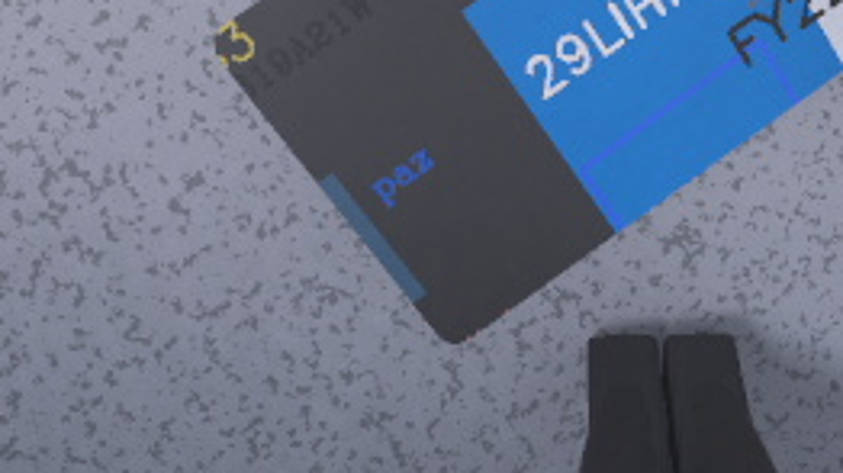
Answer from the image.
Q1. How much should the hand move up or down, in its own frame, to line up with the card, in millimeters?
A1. Up by 49 mm

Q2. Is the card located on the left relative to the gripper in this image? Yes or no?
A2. Yes

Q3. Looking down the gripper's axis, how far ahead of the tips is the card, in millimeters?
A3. ~16 mm

